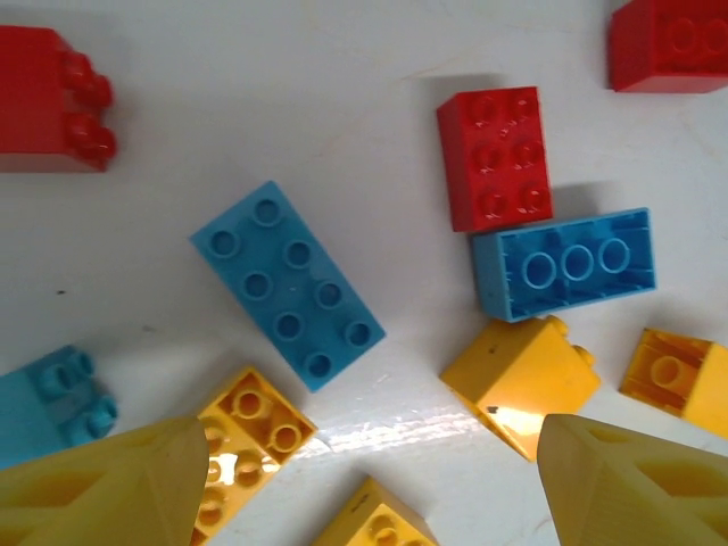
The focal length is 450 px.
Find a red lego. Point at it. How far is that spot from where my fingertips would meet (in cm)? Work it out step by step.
Where the fingertips would meet: pixel (372, 438), depth ~ 9.4 cm
Red lego: pixel (54, 97), depth ~ 11.5 cm
Ahead = object depth - fingertip depth = 11.5 - 9.4 = 2.1 cm
Right of the fingertips ~ -8.2 cm
Down from the fingertips ~ -8.0 cm
Total distance = sqrt(ahead**2 + right**2 + down**2) = sqrt(2.1**2 + (-8.2)**2 + (-8.0)**2) = 11.6 cm
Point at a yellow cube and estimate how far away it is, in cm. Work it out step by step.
Pixel: (678, 372)
Opposite edges: (672, 414), (704, 341)
Apparent size = sqrt((704 - 672)**2 + (414 - 341)**2) = 80 px
Real size ~ 3.1 cm
Depth = focal length * real size / apparent size = 450 * 3.1 / 80 = 17.4 cm
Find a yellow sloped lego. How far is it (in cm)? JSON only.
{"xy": [521, 372], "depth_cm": 14.8}
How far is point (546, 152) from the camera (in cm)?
18.1
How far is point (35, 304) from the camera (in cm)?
14.3
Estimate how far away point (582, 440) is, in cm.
7.6
